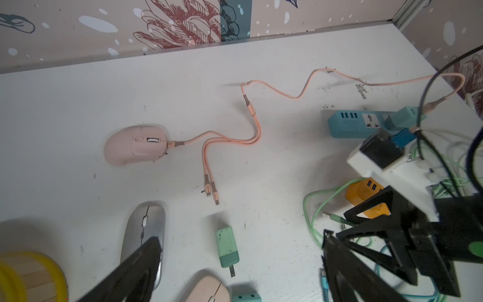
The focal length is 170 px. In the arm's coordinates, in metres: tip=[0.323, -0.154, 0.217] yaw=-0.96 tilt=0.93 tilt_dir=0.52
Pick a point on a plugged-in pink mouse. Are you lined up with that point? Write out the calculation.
Plugged-in pink mouse: at (139, 144)
Going straight down, the gripper lands at: (227, 240)
Error right in the picture ≈ -0.154 m
Error up in the picture ≈ 0.139 m
Picture right, in the arm's axes = (cos(yaw), sin(yaw)) = (cos(-0.96), sin(-0.96)) = (0.574, -0.819)
Picture up, in the arm's axes = (-sin(yaw), cos(yaw)) = (0.819, 0.574)
Move = error right * picture right + error up * picture up = -0.154 * (0.574, -0.819) + 0.139 * (0.819, 0.574) = (0.025, 0.206) m
Goal = tip + move = (0.323, -0.154) + (0.025, 0.206) = (0.348, 0.052) m
Length of the move = sqrt(0.025^2 + 0.206^2) = 0.208 m
Lined up (within 0.02 m)? 0.208 >= 0.02, so no
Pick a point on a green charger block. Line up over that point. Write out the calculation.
Green charger block: at (225, 237)
Going straight down, the gripper lands at: (227, 240)
Error right in the picture ≈ -0.004 m
Error up in the picture ≈ 0.004 m
Picture right, in the arm's axes = (cos(yaw), sin(yaw)) = (cos(-0.96), sin(-0.96)) = (0.574, -0.819)
Picture up, in the arm's axes = (-sin(yaw), cos(yaw)) = (0.819, 0.574)
Move = error right * picture right + error up * picture up = -0.004 * (0.574, -0.819) + 0.004 * (0.819, 0.574) = (0.001, 0.006) m
Goal = tip + move = (0.323, -0.154) + (0.001, 0.006) = (0.324, -0.148) m
Length of the move = sqrt(0.001^2 + 0.006^2) = 0.006 m
Lined up to begin with (within 0.02 m)? 0.006 < 0.02, so yes
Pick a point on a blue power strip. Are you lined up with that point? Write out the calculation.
Blue power strip: at (349, 124)
Going straight down, the gripper lands at: (227, 240)
Error right in the picture ≈ 0.252 m
Error up in the picture ≈ 0.202 m
Picture right, in the arm's axes = (cos(yaw), sin(yaw)) = (cos(-0.96), sin(-0.96)) = (0.574, -0.819)
Picture up, in the arm's axes = (-sin(yaw), cos(yaw)) = (0.819, 0.574)
Move = error right * picture right + error up * picture up = 0.252 * (0.574, -0.819) + 0.202 * (0.819, 0.574) = (0.310, -0.090) m
Goal = tip + move = (0.323, -0.154) + (0.310, -0.090) = (0.633, -0.244) m
Length of the move = sqrt(0.310^2 + (-0.090)^2) = 0.323 m
Lined up (within 0.02 m)? 0.323 >= 0.02, so no
